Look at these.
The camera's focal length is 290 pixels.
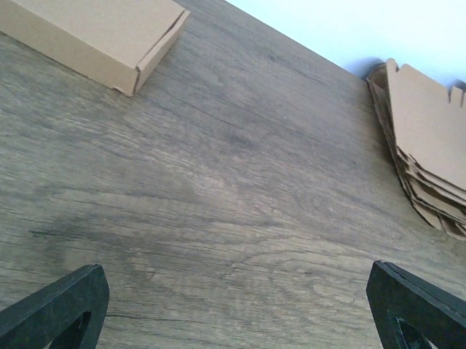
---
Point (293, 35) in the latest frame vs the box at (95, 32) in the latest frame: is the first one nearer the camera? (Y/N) N.
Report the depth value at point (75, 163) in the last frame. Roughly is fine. About 21cm.
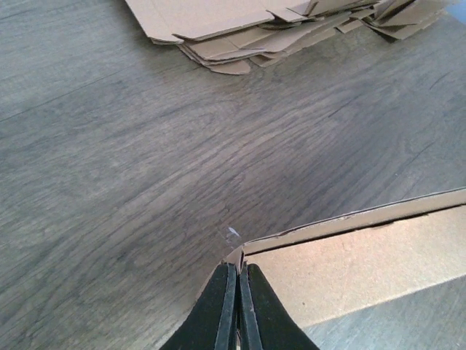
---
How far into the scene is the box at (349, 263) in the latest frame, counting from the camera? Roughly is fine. Roughly 11cm from the viewpoint.
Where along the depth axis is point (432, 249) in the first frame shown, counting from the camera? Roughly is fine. Depth: 36cm.
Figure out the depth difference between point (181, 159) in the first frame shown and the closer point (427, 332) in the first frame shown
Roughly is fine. 18cm farther.
